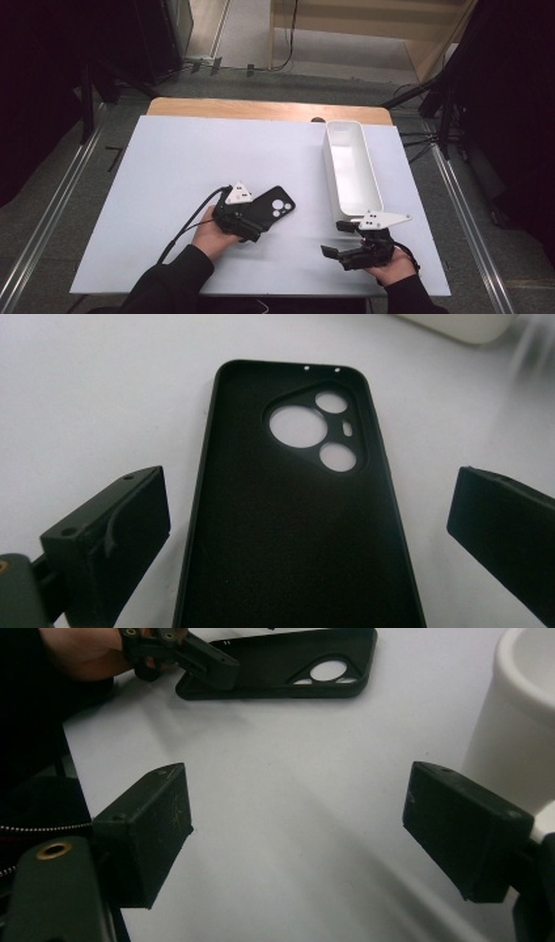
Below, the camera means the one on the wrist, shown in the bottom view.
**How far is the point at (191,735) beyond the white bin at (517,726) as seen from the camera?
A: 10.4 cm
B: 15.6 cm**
B: 15.6 cm

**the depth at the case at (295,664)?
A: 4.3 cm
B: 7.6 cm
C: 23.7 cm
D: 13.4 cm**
C: 23.7 cm

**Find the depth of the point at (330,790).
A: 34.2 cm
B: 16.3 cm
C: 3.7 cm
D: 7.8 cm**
B: 16.3 cm

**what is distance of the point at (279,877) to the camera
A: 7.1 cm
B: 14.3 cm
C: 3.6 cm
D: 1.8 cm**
B: 14.3 cm

